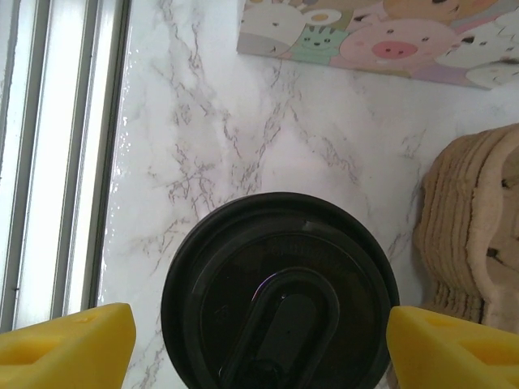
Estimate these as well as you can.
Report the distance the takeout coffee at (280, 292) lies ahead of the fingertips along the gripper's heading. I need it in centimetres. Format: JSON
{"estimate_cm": 1.2}
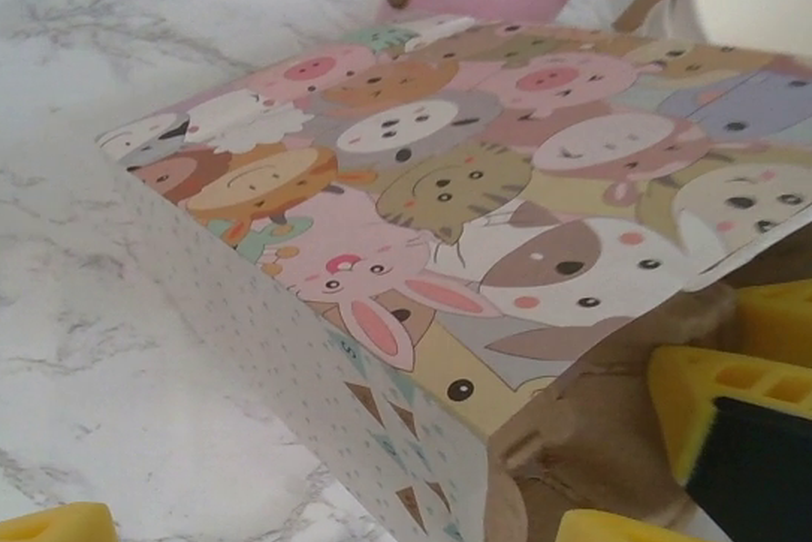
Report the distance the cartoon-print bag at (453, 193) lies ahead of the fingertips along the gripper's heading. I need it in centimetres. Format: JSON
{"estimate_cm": 11.7}
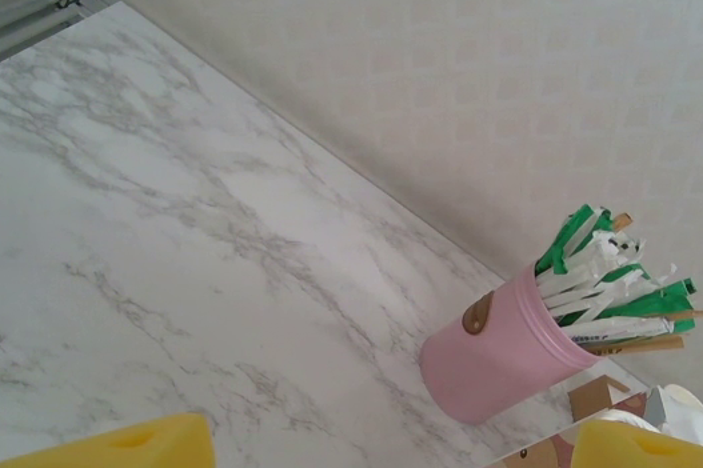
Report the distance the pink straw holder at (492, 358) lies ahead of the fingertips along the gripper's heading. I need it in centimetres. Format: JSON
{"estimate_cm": 31.2}
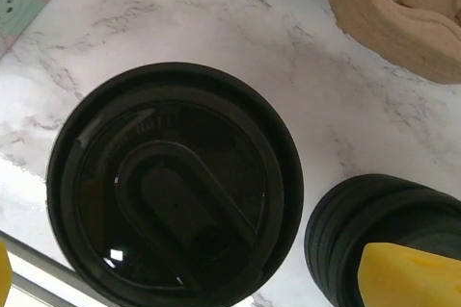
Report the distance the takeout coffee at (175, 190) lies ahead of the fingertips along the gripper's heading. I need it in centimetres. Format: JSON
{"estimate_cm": 2.7}
